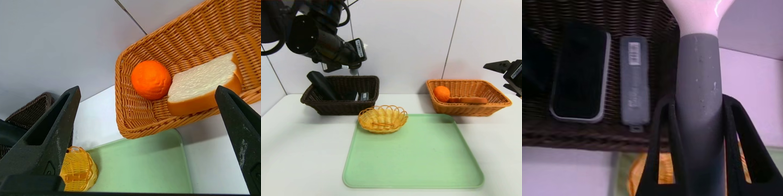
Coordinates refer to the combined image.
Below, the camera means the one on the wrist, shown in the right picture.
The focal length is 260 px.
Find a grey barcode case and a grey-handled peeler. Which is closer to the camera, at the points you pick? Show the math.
Grey barcode case: pixel (634, 78), depth ≈ 35.3 cm
Grey-handled peeler: pixel (699, 58), depth ≈ 11.7 cm
Depths: 11.7 < 35.3
Answer: grey-handled peeler
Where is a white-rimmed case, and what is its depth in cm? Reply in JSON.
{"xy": [579, 75], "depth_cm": 33.2}
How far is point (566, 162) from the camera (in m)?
0.326
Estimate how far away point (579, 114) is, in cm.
31.9
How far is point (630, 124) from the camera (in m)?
0.334
